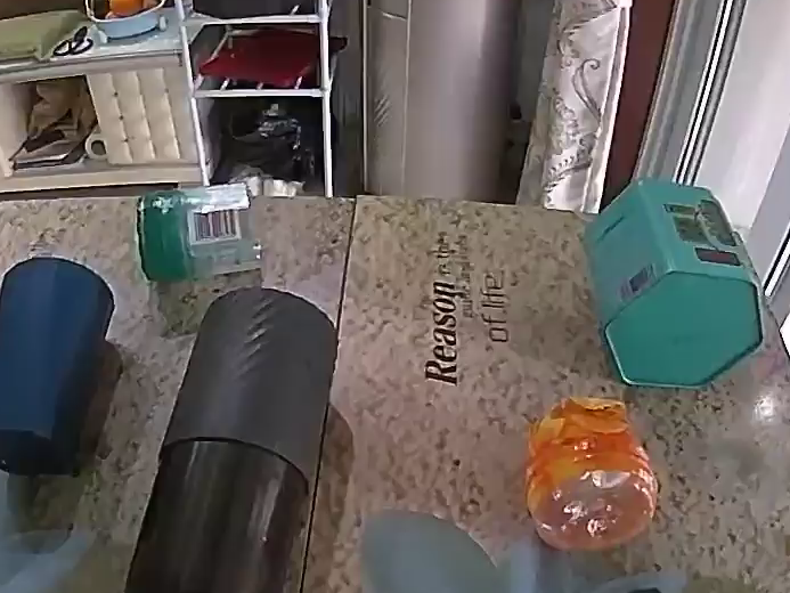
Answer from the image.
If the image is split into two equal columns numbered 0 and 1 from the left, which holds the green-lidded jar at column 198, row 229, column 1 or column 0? column 0
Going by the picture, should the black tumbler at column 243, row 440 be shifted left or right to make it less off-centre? right
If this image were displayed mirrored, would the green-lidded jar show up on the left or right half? right
